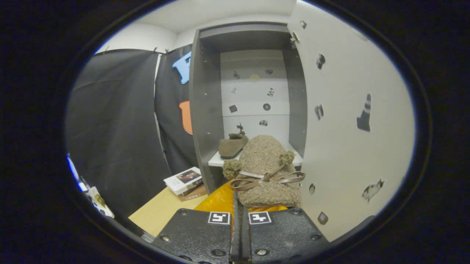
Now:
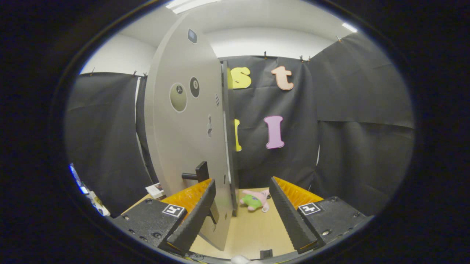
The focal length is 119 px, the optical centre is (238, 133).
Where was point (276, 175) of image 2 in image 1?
hidden
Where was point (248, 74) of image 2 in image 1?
hidden
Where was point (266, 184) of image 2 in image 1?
hidden
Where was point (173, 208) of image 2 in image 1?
on the gripper
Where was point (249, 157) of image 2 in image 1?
hidden
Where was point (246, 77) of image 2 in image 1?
hidden
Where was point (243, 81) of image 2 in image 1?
hidden
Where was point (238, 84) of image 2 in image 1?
hidden
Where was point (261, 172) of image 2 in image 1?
hidden
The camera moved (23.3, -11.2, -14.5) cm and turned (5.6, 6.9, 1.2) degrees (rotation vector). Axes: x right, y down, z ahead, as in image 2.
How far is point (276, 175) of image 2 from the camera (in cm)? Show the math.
Match in image 1: hidden, so can't triangulate
Depth ≈ 100.9 cm
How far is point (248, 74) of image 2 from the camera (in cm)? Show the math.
Match in image 1: hidden, so can't triangulate
Depth ≈ 94.0 cm
